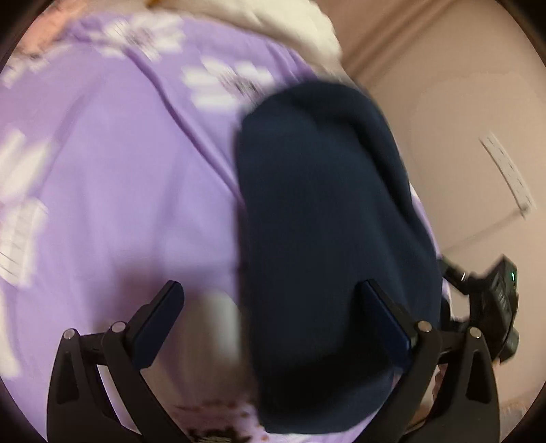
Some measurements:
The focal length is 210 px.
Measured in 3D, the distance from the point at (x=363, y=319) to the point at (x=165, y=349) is 12 cm.
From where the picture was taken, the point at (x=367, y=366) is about 9 cm away.
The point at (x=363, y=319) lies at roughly 10 cm from the camera.
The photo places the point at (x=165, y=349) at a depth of 10 cm.
